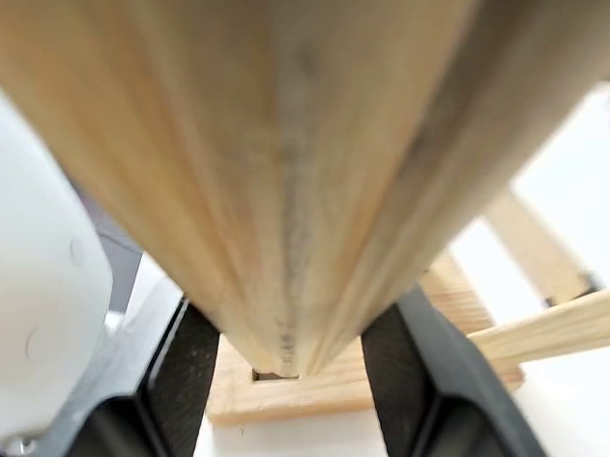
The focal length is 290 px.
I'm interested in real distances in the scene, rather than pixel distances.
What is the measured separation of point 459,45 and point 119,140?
39 mm

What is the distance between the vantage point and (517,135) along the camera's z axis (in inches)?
1.47

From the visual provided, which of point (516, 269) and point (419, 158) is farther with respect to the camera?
point (516, 269)

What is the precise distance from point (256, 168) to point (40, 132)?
0.026 m

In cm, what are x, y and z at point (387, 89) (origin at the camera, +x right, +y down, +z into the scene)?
(0.9, -1.5, 3.2)

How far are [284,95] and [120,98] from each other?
1.8 cm

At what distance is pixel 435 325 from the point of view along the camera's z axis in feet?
0.200

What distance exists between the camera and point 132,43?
30mm

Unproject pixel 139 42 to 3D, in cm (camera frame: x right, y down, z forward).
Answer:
(-1.6, -1.8, 3.0)

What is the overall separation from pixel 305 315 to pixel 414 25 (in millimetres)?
54

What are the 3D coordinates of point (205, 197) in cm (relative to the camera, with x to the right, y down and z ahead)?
(-1.4, -0.4, 4.2)

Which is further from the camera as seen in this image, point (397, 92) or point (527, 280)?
point (527, 280)

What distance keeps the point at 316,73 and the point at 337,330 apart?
0.059 m

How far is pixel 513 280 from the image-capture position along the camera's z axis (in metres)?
0.301

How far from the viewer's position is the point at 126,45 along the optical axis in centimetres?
3.0

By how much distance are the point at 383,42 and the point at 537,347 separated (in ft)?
0.586

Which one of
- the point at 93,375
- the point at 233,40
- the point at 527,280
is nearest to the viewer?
the point at 233,40

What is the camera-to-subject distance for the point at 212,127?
0.035 metres

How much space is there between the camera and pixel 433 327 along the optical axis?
0.198 feet

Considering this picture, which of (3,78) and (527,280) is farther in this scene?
(527,280)

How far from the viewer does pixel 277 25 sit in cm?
2.9

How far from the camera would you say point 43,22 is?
29 mm

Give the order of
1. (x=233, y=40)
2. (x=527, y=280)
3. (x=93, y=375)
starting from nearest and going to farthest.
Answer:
(x=233, y=40), (x=93, y=375), (x=527, y=280)
